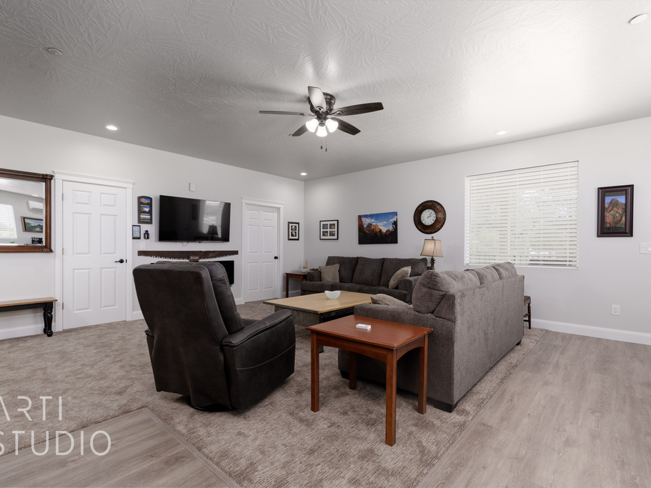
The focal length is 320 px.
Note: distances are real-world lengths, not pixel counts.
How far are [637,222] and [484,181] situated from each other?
185cm

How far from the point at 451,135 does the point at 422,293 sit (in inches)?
117

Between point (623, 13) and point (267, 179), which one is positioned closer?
point (623, 13)

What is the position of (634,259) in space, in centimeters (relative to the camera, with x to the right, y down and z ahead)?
(368, 19, 390)

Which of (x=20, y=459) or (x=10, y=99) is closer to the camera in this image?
(x=20, y=459)

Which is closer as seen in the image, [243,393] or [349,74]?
[243,393]

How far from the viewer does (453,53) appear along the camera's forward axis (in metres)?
2.56

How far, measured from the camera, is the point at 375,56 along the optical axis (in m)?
2.60

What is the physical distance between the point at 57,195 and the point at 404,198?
17.1ft

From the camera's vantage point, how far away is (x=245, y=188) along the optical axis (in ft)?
21.0

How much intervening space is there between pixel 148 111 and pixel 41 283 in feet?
8.64

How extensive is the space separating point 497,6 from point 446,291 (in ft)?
6.06

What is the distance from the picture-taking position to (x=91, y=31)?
7.48 ft

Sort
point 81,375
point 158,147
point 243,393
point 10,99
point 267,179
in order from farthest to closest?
point 267,179, point 158,147, point 10,99, point 81,375, point 243,393

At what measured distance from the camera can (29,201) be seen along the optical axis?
401cm

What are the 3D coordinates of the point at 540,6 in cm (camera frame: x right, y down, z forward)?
(136, -150, 206)

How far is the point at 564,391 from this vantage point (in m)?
2.53

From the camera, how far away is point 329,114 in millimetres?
3155

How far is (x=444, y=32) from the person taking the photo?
231cm

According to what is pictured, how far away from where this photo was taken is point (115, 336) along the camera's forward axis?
3985mm

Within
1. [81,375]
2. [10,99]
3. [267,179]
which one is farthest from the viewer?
[267,179]

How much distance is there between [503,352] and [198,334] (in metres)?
2.80

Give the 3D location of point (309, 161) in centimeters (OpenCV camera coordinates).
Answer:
(-29, -147, 580)
